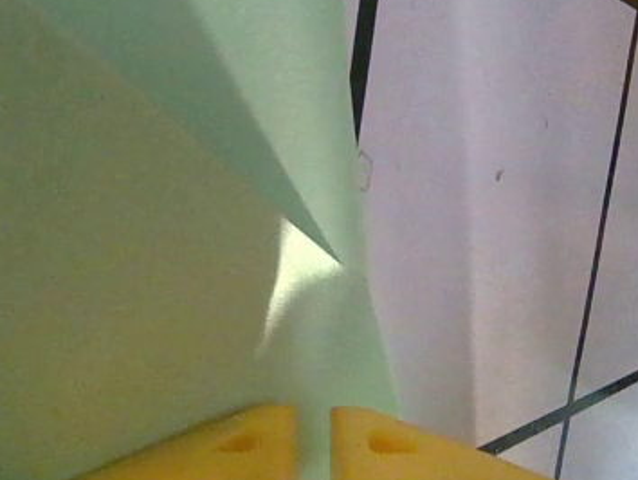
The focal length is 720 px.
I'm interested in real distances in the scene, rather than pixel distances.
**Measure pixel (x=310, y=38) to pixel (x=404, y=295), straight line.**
4.7 centimeters

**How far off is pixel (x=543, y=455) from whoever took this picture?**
17.6 centimeters

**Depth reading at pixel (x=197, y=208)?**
8.1 centimeters

